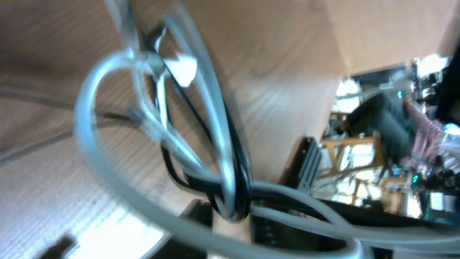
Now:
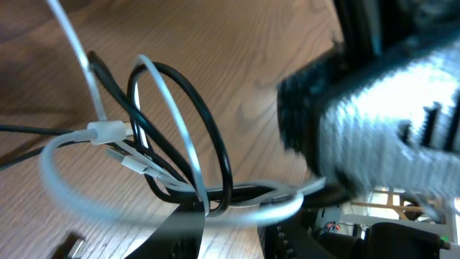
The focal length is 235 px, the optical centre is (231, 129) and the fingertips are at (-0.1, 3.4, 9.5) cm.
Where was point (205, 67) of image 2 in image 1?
[208, 45]
